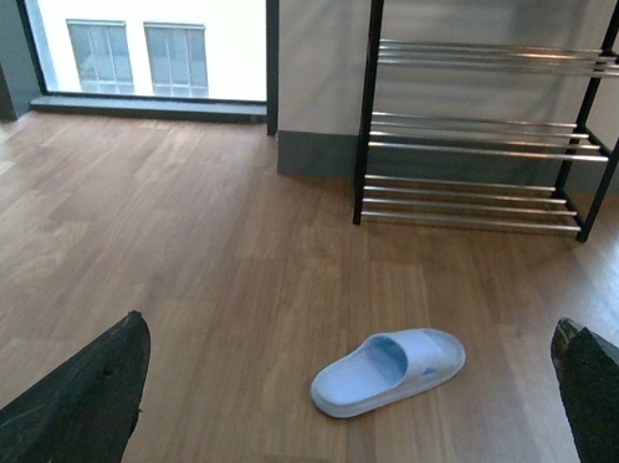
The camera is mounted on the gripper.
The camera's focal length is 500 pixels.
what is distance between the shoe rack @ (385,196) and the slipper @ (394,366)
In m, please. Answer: 0.571 m
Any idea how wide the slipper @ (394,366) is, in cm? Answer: 9.8 cm
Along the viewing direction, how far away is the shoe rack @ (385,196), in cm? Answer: 121.1 cm
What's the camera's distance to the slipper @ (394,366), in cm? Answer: 71.5 cm
